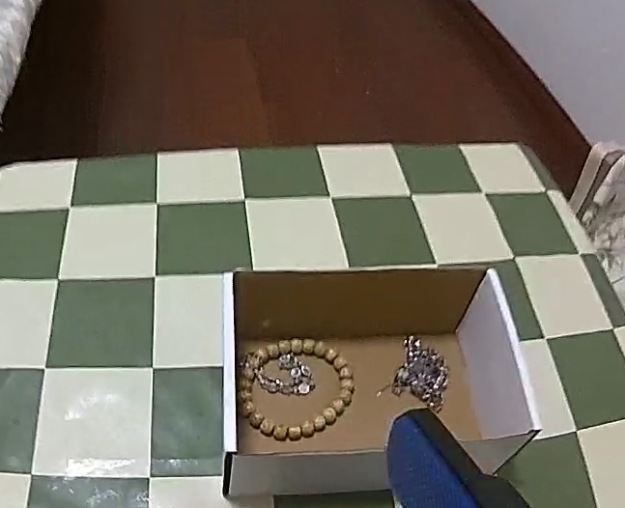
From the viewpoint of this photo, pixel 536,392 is 16.0 inches away.
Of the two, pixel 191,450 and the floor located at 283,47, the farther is the floor located at 283,47.
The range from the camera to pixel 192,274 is 17.2 inches.
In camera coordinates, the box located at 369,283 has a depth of 14.9 inches.
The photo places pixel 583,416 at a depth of 15.7 inches.
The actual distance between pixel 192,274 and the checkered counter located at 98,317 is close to 3.1 inches.
